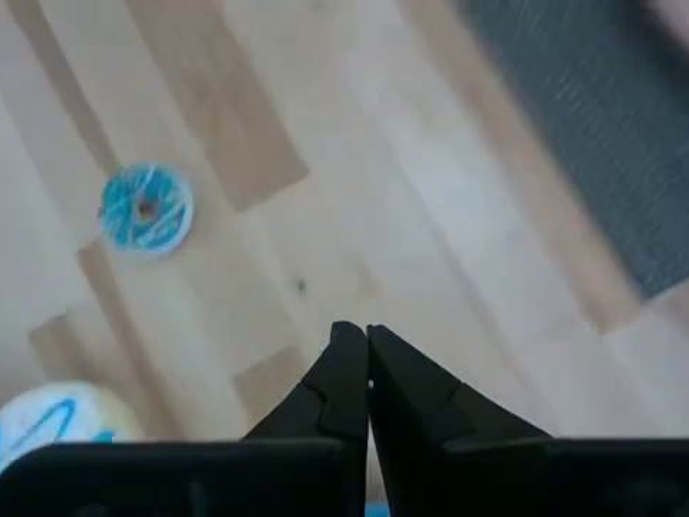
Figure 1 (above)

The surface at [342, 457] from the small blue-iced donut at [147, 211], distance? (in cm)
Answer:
~22.4 centimetres
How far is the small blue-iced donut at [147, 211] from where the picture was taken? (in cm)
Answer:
~23.2 centimetres
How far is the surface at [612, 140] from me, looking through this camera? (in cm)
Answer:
~25.3 centimetres
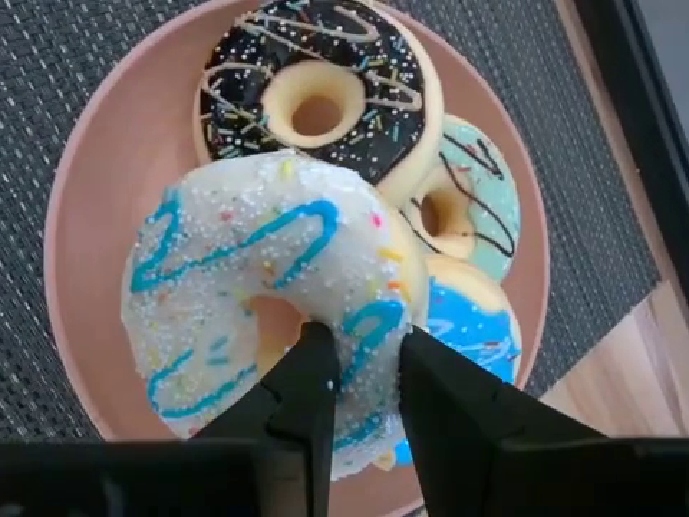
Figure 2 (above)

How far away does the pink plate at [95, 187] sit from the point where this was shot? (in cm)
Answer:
~13.8 centimetres
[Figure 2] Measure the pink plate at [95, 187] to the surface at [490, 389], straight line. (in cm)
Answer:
~12.5 centimetres
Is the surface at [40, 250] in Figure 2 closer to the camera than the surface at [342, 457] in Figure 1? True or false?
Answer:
false
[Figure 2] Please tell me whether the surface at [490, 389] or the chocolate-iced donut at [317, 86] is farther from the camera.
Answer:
the chocolate-iced donut at [317, 86]
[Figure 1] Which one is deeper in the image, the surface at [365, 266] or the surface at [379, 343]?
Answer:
the surface at [365, 266]
